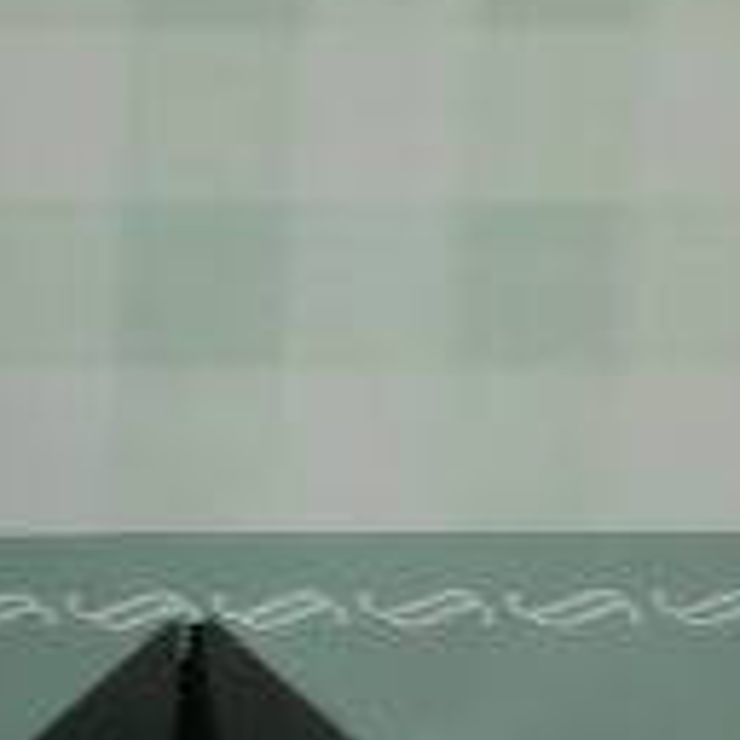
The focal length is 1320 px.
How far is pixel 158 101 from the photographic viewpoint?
313 mm

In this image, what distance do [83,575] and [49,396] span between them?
0.05m

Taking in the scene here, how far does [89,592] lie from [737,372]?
0.546 feet

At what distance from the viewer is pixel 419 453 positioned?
330 mm

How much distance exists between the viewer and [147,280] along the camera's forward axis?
317mm

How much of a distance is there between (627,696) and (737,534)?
4.8 centimetres

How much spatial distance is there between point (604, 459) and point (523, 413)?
0.075ft

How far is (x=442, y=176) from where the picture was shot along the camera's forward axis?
1.061ft

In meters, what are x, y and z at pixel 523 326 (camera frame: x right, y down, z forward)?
(0.036, -0.010, 0.330)

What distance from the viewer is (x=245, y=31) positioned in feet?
1.03

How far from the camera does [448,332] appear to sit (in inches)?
12.90

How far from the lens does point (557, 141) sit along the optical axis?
32.5cm

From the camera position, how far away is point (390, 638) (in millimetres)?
333

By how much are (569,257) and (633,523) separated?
2.66 inches

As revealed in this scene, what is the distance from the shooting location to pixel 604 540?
337 millimetres

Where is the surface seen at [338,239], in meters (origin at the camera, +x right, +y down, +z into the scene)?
(-0.008, -0.031, 0.322)

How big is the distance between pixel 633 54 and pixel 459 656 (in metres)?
0.15

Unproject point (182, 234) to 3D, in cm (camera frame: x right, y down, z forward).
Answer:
(-4.5, -3.3, 31.7)
